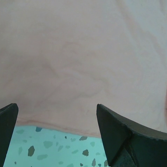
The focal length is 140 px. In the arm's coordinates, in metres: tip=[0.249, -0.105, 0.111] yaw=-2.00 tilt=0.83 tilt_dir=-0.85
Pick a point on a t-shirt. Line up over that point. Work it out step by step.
T-shirt: at (69, 62)
Spot straight below the gripper: (35, 92)
Error right in the image ≈ 0.066 m
Error up in the image ≈ 0.055 m
Image right, in the arm's axes = (cos(yaw), sin(yaw)) = (cos(-2.00), sin(-2.00)) = (-0.416, -0.909)
Image up, in the arm's axes = (-sin(yaw), cos(yaw)) = (0.909, -0.416)
Move = error right × image right + error up × image up = 0.066 × (-0.416, -0.909) + 0.055 × (0.909, -0.416) = (0.023, -0.083) m
Target = tip + move = (0.249, -0.105) + (0.023, -0.083) = (0.272, -0.188) m
Distance to move = √(0.023² + (-0.083)²) = 0.086 m
Lined up to begin with (within 0.02 m)? 0.086 ≥ 0.02, so no
